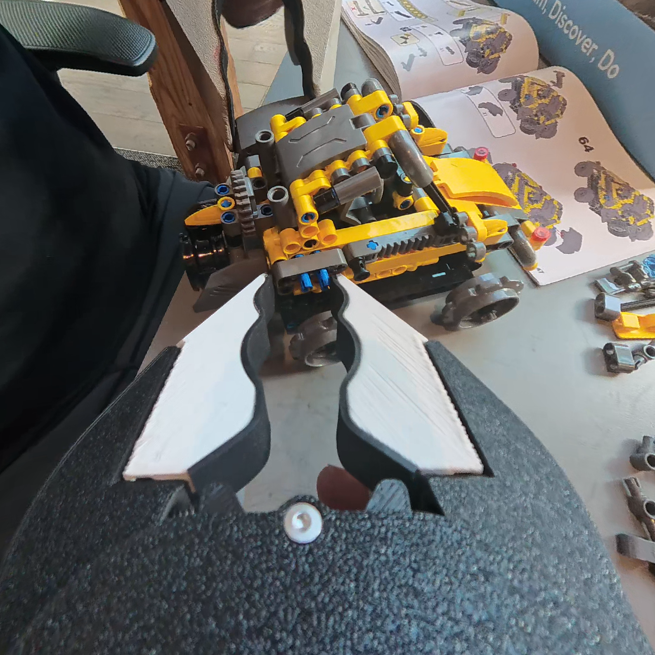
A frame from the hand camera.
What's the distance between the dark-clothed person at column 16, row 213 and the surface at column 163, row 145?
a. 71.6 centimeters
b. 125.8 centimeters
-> b
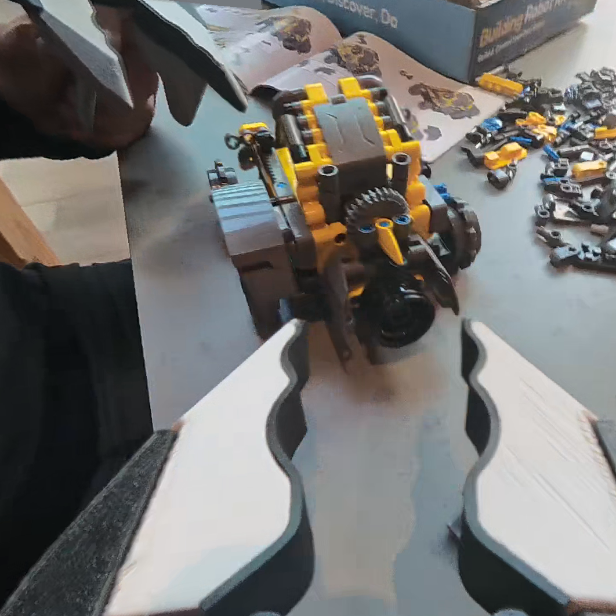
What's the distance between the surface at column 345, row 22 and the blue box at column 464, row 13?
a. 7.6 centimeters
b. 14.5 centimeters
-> b
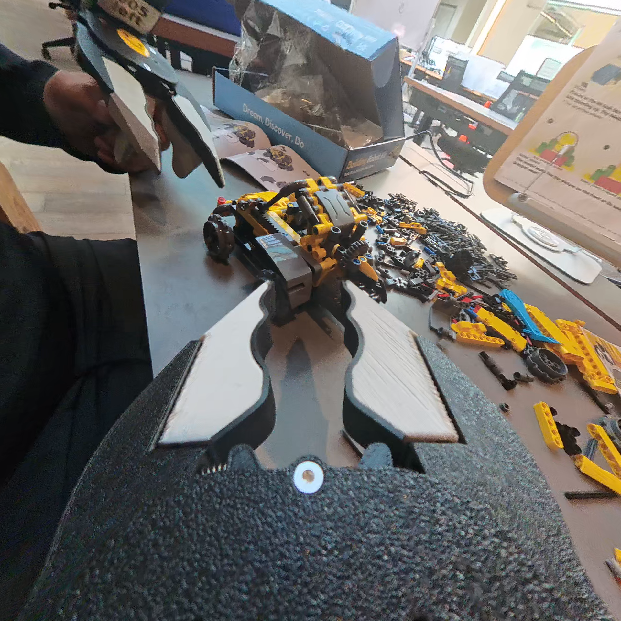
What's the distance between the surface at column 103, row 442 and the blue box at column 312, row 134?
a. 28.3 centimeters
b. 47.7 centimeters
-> b
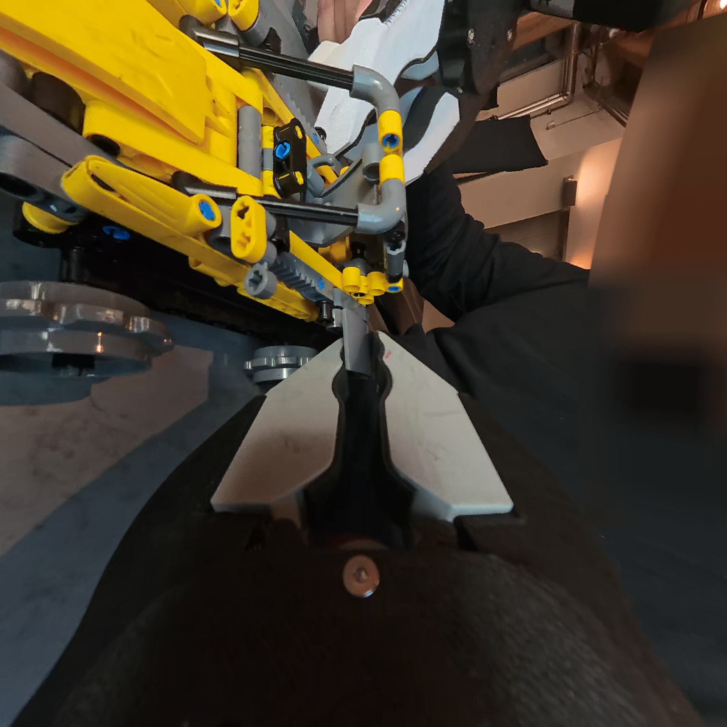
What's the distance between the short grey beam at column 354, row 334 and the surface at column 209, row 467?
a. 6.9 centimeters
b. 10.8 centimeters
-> a
